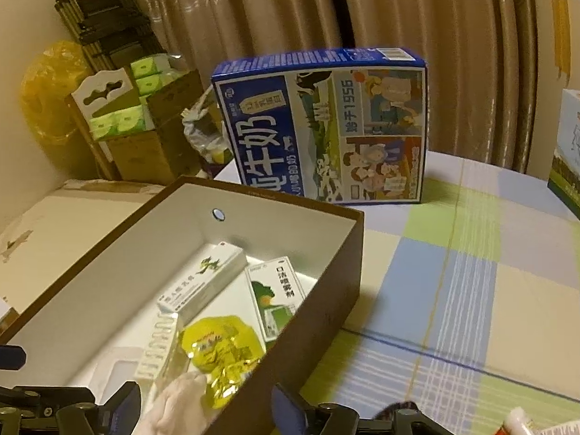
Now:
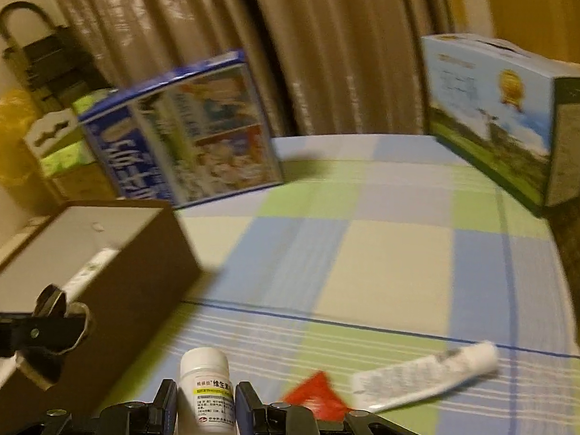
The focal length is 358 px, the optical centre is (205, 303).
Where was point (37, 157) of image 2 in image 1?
[86, 116]
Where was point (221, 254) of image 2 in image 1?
[378, 277]
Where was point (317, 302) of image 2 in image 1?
[484, 352]
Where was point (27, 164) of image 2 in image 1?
[72, 122]
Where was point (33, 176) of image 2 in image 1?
[76, 136]
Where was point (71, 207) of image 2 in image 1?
[184, 184]
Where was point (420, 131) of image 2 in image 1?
[487, 155]
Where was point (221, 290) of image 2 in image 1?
[386, 323]
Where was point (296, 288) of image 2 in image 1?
[464, 332]
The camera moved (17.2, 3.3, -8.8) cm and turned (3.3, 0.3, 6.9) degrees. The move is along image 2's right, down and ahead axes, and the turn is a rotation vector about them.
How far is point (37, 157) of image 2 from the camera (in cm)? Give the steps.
Same point in image 1: (86, 116)
Lens distortion: too large to triangulate
Depth ≈ 136.0 cm
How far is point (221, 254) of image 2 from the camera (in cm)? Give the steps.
Same point in image 1: (378, 277)
Lens distortion: too large to triangulate
Depth ≈ 47.9 cm
